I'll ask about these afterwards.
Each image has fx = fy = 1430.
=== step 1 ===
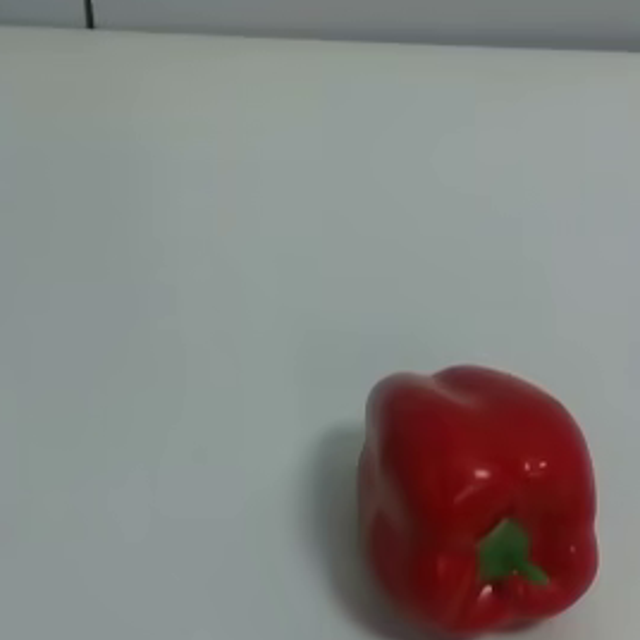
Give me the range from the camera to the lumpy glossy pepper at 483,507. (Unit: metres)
~0.424 meters
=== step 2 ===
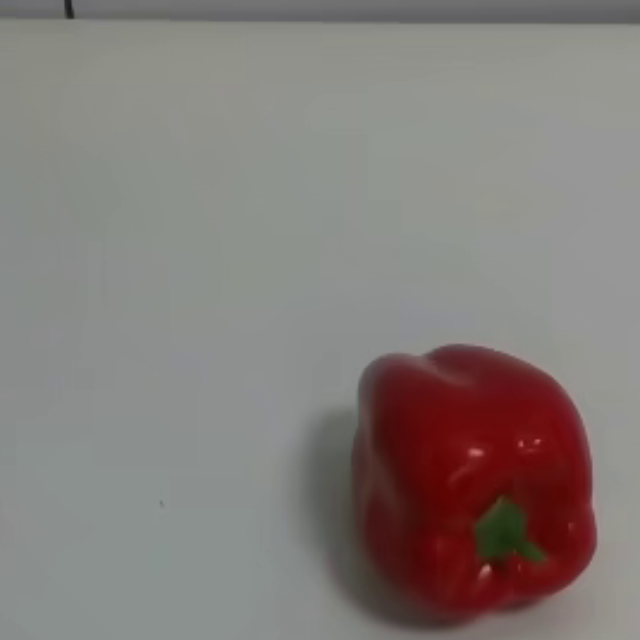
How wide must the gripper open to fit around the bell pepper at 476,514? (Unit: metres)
~0.074 meters
